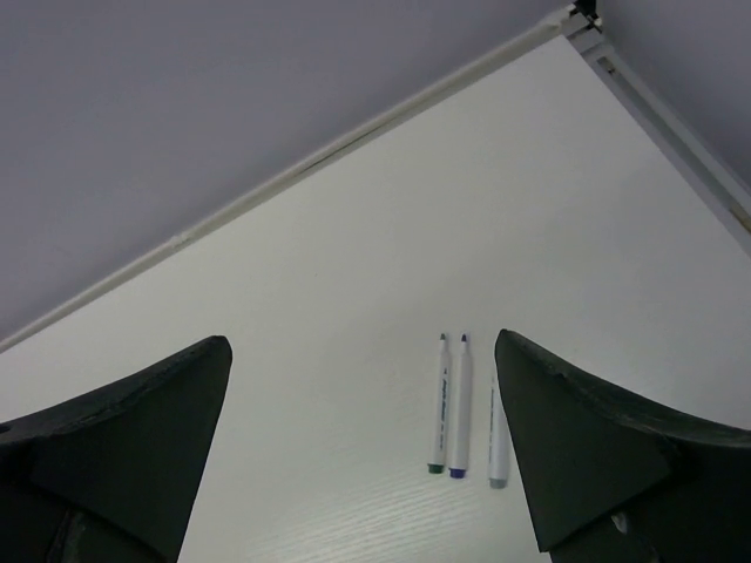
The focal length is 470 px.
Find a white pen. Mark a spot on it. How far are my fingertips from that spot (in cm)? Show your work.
Where the fingertips would meet: pixel (361, 345), depth ≈ 14.9 cm
White pen: pixel (462, 415), depth ≈ 35.8 cm
Forward = object depth - fingertip depth = 35.8 - 14.9 = 20.9 cm
Right of the fingertips ≈ 7.1 cm
Down from the fingertips ≈ 8.2 cm
Straight-line distance = sqrt(forward^2 + right^2 + down^2) = sqrt(20.9^2 + 7.1^2 + 8.2^2) = 23.5 cm
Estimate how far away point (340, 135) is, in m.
0.54
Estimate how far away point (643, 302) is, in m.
0.34
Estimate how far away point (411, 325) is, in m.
0.41
